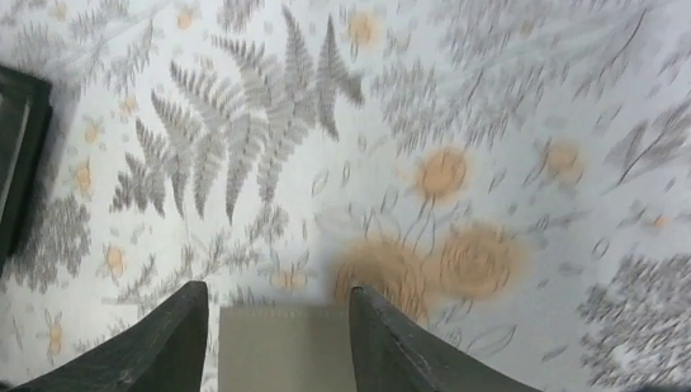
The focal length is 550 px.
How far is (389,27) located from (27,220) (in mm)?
246

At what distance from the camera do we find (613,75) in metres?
0.22

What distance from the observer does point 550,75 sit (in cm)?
22.9

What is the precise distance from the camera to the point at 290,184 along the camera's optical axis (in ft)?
0.86

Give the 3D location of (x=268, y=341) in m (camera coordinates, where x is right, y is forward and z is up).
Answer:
(-0.034, 0.231, -0.063)

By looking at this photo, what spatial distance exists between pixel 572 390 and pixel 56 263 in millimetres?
276

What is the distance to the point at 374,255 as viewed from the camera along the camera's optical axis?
0.786ft

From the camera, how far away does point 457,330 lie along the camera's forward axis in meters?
0.22

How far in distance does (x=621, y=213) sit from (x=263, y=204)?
15.0cm

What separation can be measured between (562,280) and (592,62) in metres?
0.08

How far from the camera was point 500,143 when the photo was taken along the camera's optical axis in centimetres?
23.1

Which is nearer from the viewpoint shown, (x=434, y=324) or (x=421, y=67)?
(x=434, y=324)

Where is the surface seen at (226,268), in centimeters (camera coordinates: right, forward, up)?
(-5.9, 26.5, -3.6)

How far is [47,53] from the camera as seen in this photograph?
345 mm

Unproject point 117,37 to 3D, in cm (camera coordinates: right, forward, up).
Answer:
(-13.8, 32.3, 9.6)

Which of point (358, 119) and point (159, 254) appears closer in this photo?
point (358, 119)

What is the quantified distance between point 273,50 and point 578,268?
172 millimetres

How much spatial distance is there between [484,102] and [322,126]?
7.2cm

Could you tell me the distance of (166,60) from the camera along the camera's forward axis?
12.02 inches

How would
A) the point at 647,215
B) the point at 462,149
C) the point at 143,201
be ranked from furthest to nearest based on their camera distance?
1. the point at 143,201
2. the point at 462,149
3. the point at 647,215

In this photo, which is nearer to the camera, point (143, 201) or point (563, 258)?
point (563, 258)

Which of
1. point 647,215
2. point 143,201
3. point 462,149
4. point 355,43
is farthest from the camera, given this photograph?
point 143,201

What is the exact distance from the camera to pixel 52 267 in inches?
12.13
